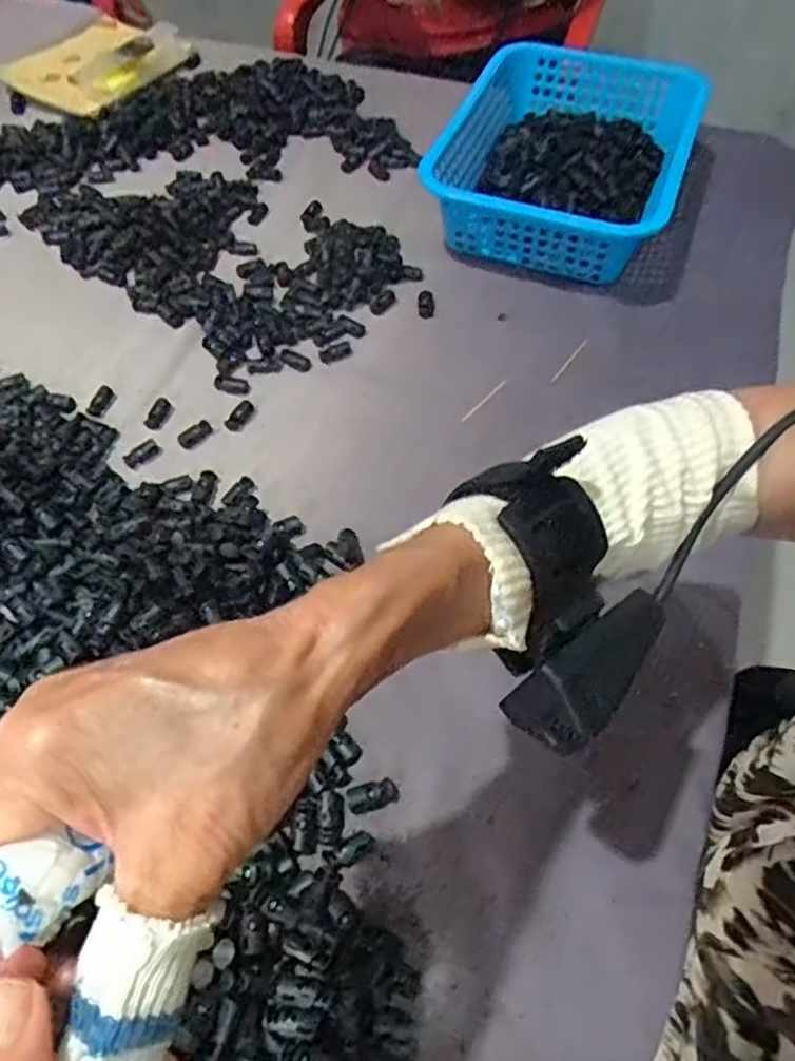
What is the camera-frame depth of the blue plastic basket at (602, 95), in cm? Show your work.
Edge pixels: (421, 159), (671, 216)
Actual size across the line of sight ≈ 25.4 cm
Size in the image = sqrt((671 - 421)^2 + (216 - 159)^2) = 256 px
Focal length ≈ 700 px
Distance from the camera = focal length * actual size / size in the image = 700 * 25.4 / 256 = 69.5 cm
